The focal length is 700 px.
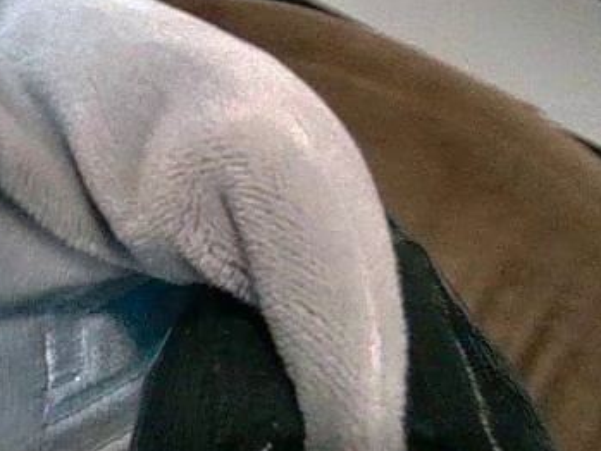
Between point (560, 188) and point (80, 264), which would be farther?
point (560, 188)

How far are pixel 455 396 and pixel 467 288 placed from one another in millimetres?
499

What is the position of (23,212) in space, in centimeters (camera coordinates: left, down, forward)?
(3.2, -0.1, 7.9)

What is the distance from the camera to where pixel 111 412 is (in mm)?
94

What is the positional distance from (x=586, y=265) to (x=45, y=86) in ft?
1.788

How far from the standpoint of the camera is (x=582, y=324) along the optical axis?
0.550m

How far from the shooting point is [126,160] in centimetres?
6.9

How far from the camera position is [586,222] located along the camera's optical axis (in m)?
0.568

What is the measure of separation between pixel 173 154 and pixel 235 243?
0.41 inches

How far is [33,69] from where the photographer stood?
73 millimetres

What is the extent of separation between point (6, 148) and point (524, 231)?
1.710 ft

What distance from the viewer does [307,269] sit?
63 millimetres

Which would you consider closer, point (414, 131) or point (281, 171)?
point (281, 171)

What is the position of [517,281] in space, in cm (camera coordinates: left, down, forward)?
(-16.4, 4.2, 55.0)

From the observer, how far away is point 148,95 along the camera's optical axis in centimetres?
6.9

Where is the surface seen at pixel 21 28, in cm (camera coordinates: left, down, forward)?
(3.1, -2.2, 7.5)

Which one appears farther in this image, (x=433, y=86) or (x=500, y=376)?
(x=433, y=86)

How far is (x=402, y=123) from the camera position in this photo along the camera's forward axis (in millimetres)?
546

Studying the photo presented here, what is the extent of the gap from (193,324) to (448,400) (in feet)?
0.080

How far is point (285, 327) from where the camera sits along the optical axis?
0.064 m

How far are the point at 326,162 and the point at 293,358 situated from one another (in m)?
0.018
